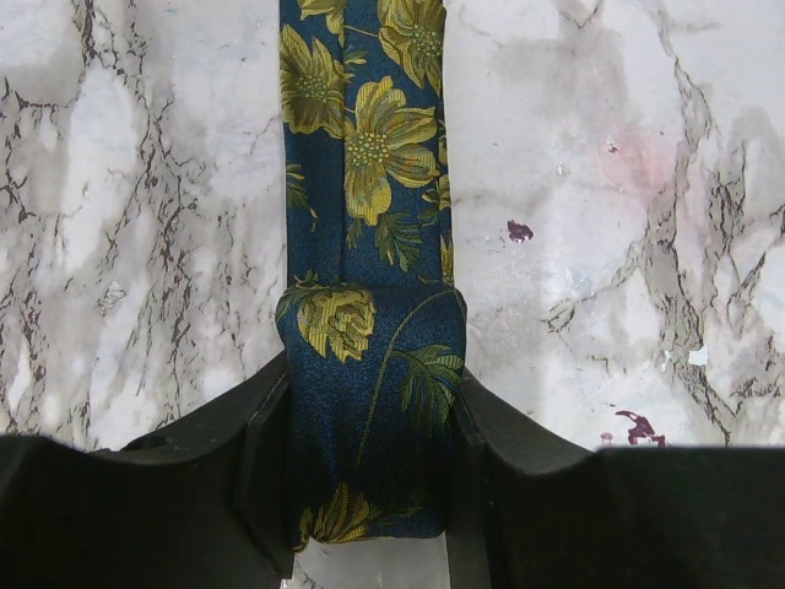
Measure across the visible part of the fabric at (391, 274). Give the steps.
Physical span ~ 5.3 cm
Opposite edges: (288, 274), (451, 274)
Span in pixels = 451 - 288 = 163 px
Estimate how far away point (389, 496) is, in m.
0.108
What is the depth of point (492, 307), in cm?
16.6
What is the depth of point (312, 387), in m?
0.104
